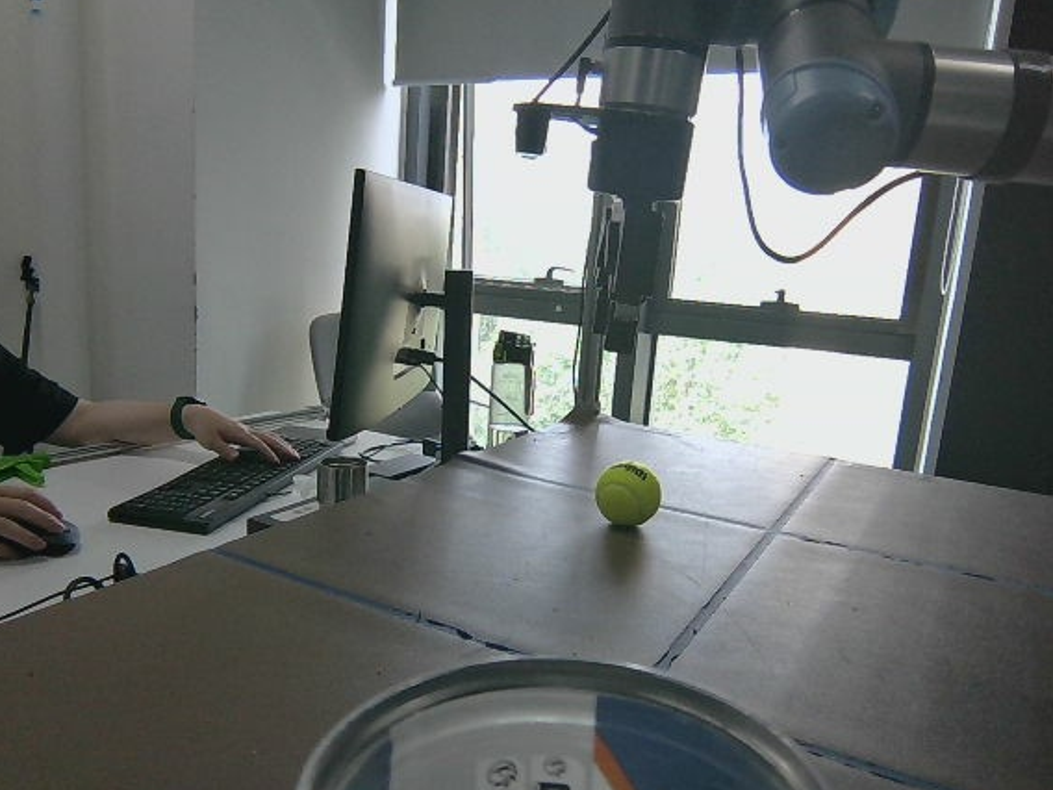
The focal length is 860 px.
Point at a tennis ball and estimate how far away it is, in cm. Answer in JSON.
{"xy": [627, 488], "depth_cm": 85.8}
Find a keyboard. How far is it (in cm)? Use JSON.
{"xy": [219, 490], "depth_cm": 118.5}
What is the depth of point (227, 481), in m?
1.226
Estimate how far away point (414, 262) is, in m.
1.203
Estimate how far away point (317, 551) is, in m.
0.764
